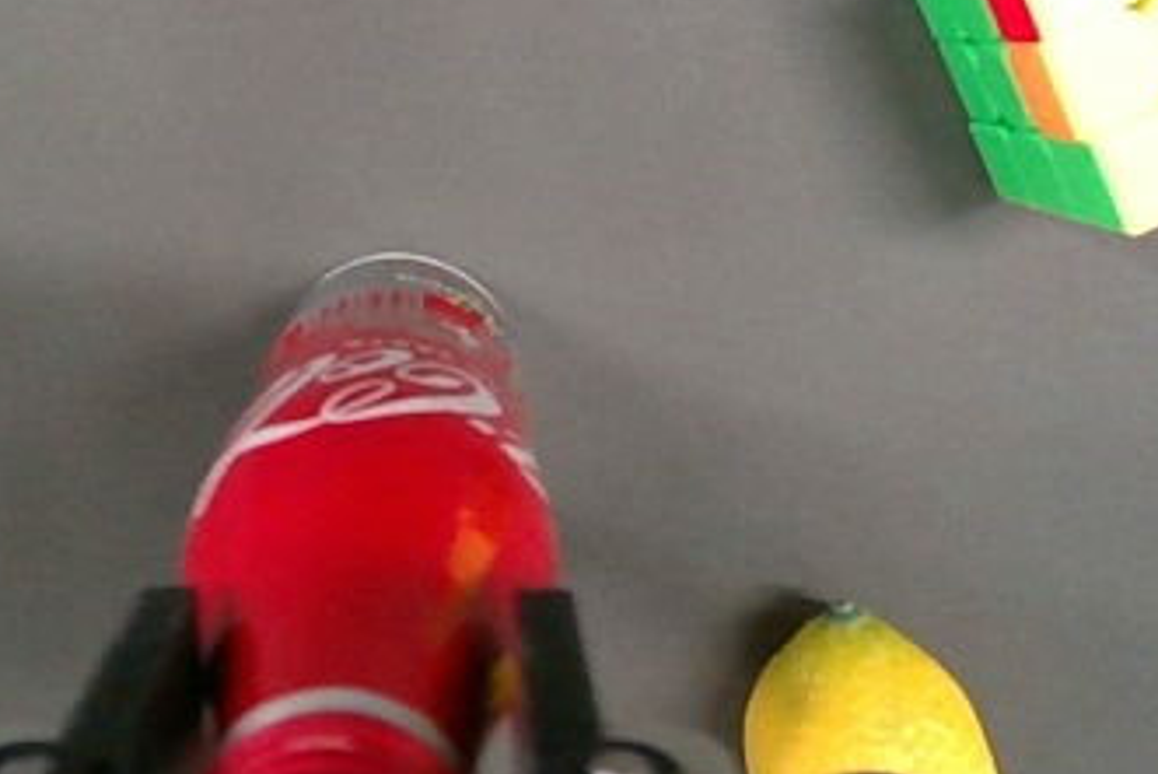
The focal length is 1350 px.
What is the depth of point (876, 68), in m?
0.287
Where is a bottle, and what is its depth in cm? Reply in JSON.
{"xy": [365, 537], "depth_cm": 15.2}
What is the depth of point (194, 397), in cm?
29.6
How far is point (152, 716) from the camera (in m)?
0.124
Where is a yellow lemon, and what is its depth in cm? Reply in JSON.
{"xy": [848, 702], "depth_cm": 26.7}
